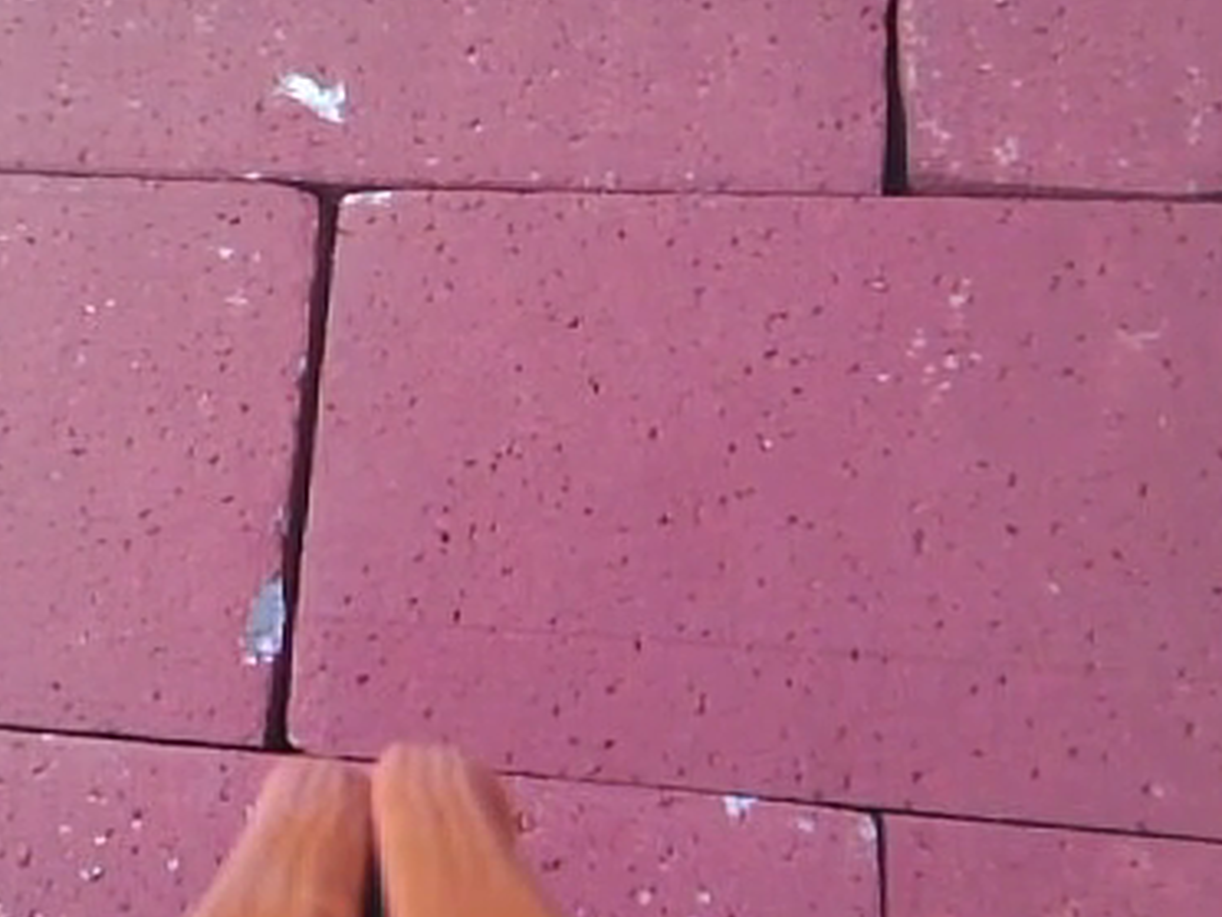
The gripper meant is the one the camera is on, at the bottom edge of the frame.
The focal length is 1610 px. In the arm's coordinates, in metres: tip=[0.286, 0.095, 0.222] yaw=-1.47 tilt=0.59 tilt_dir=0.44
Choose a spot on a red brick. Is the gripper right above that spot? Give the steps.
Red brick: at (905, 504)
Going straight down, the gripper lands at: (583, 818)
Offset right in the picture ≈ 0.060 m
Offset up in the picture ≈ 0.059 m
Picture right, in the arm's axes = (cos(yaw), sin(yaw)) = (cos(-1.47), sin(-1.47)) = (0.101, -0.995)
Picture up, in the arm's axes = (-sin(yaw), cos(yaw)) = (0.995, 0.101)
Move = offset right · picture right + offset up · picture up = 0.060 · (0.101, -0.995) + 0.059 · (0.995, 0.101) = (0.065, -0.054) m
Goal = tip + move = (0.286, 0.095) + (0.065, -0.054) = (0.351, 0.041) m
Distance to move = √(0.065² + (-0.054)²) = 0.085 m
Lined up (within 0.02 m)? 0.085 ≥ 0.02, so no
